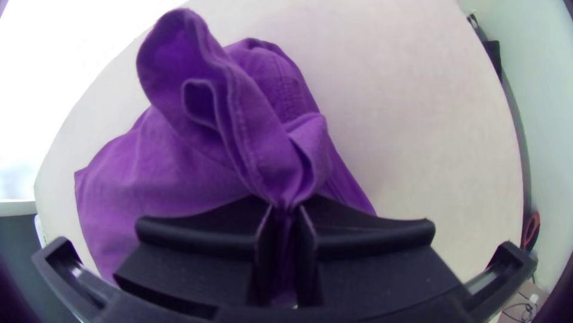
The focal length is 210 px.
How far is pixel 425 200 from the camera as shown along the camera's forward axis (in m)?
0.12

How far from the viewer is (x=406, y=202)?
12.7 cm

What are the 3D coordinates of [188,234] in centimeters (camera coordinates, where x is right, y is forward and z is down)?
(-2.1, 3.7, 2.1)

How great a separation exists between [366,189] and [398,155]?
0.03 m

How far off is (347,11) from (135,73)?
0.22 metres

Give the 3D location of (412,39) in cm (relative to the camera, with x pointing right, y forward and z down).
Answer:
(10.6, 13.4, -8.2)

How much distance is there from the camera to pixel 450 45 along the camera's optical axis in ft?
0.42

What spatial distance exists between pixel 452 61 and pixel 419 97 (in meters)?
0.06

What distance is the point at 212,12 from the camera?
0.526 ft

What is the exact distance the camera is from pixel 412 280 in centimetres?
2.8

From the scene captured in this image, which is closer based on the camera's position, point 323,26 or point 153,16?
point 323,26

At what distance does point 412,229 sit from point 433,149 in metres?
0.12

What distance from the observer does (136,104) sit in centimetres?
16.5

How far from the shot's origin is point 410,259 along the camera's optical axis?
1.35 inches

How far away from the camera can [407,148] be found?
13.0 centimetres

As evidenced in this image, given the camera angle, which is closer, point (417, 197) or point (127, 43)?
point (417, 197)

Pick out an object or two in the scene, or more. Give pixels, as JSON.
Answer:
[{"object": "t-shirt", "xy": [172, 162]}]
